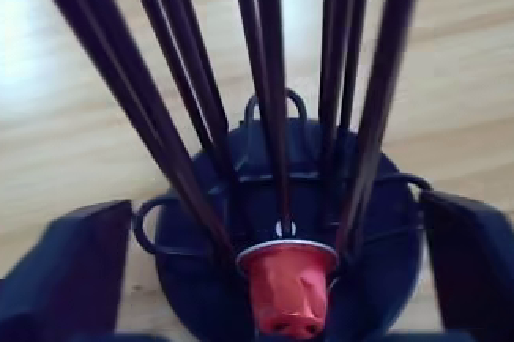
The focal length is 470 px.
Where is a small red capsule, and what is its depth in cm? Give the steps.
Pixel: (284, 286)
Edge pixels: (247, 281), (328, 294)
Apparent span = sqrt((328 - 247)^2 + (294 - 281)^2) = 82 px
Actual span ≈ 2.7 cm
Depth = focal length * actual span / apparent span = 470 * 2.7 / 82 = 15.5 cm
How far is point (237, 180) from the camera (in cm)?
19.5
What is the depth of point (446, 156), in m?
0.21
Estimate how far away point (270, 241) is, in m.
0.15
